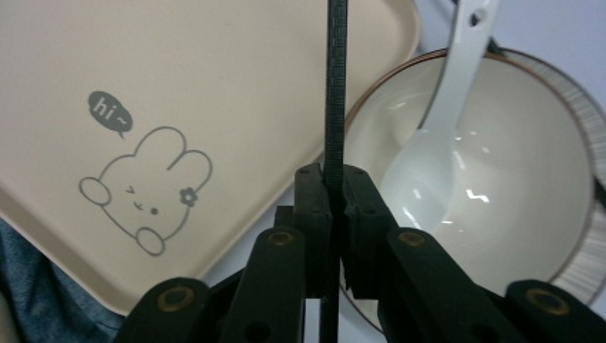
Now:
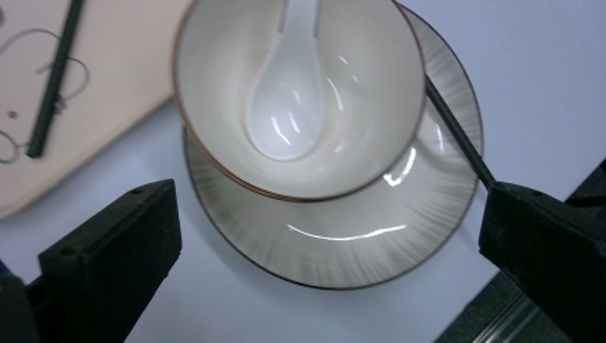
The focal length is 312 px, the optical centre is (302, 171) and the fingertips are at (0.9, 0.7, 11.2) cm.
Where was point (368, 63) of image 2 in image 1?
[505, 139]
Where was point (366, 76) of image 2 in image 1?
[501, 149]
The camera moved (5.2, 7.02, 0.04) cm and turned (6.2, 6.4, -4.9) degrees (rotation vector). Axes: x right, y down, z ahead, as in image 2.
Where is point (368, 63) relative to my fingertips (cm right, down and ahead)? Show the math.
Match in image 1: (505, 139)
Lens distortion: small
With the camera's turn undone = (505, 139) rotated by (-6.2, -6.4, 4.9) degrees = (459, 189)
Shift in y = 189 - 63 = 126 px
Pixels from centre = 189 - 171 = 18 px
Depth = (focal length · move down - pixels from centre · move ahead) / shift = (312 · 7.02 - 18 · 0.04) / 126 = (2190.24 - 0.72) / 126 = 2189.52 / 126 = 17.4 cm
Right of the camera = (x - centre x) · depth / focal length = (368 - 302) · 17.4 / 312 = 3.7 cm
Down from the camera = (y - centre y) · depth / focal length = (63 - 171) · 17.4 / 312 = -6.0 cm
From the fingertips = (right, down, depth) - fingertips = (3.7, -6.0, 17.4) - (0.9, 0.7, 11.2) = (2.8, -6.7, 6.2) cm
Between the fingers? no
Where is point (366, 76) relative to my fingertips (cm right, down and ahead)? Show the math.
Match in image 1: (501, 149)
Lens distortion: small
With the camera's turn undone = (501, 149) rotated by (-6.2, -6.4, 4.9) degrees = (455, 198)
Shift in y = 198 - 76 = 122 px
Pixels from centre = 198 - 171 = 27 px
Depth = (focal length · move down - pixels from centre · move ahead) / shift = (312 · 7.02 - 27 · 0.04) / 122 = (2190.24 - 1.08) / 122 = 2189.16 / 122 = 17.9 cm
Right of the camera = (x - centre x) · depth / focal length = (366 - 302) · 17.9 / 312 = 3.7 cm
Down from the camera = (y - centre y) · depth / focal length = (76 - 171) · 17.9 / 312 = -5.5 cm
From the fingertips = (right, down, depth) - fingertips = (3.7, -5.5, 17.9) - (0.9, 0.7, 11.2) = (2.8, -6.2, 6.7) cm
Between the fingers? no
